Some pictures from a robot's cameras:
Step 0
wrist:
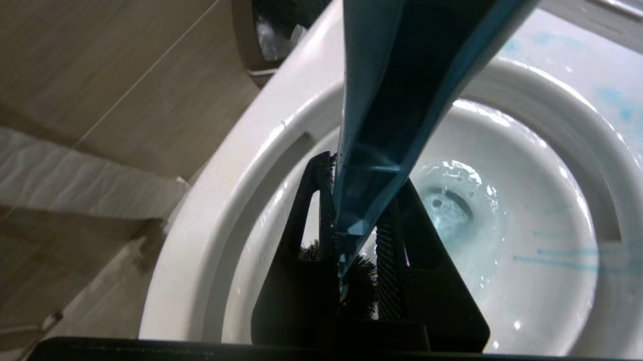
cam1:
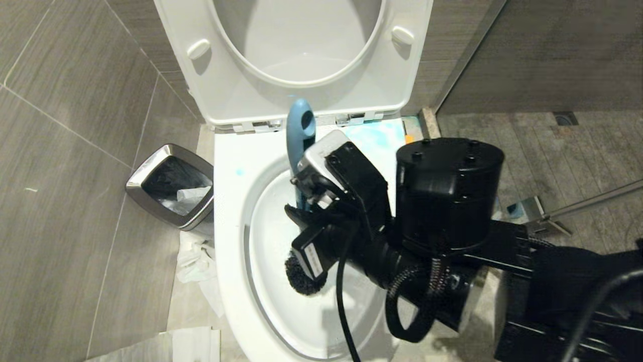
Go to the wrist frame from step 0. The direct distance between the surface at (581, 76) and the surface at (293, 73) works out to 223 millimetres.
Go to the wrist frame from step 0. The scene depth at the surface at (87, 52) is 460 millimetres.
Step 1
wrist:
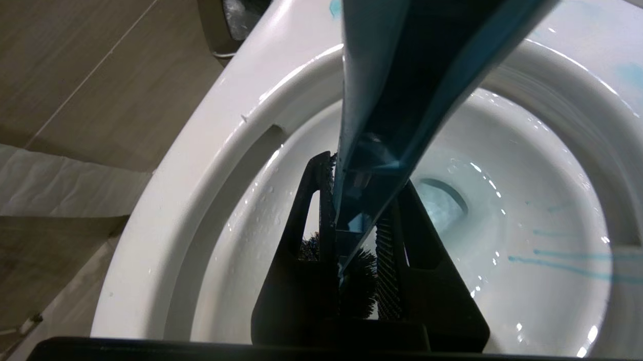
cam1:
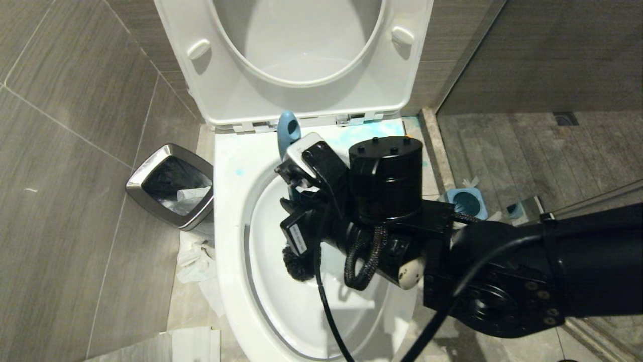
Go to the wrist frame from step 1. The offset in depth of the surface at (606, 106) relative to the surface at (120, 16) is -254 millimetres.
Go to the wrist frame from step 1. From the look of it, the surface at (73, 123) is 504 millimetres from the camera.
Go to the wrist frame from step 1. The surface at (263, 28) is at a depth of 245 millimetres.
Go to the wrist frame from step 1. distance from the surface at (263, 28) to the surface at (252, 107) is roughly 63 millimetres
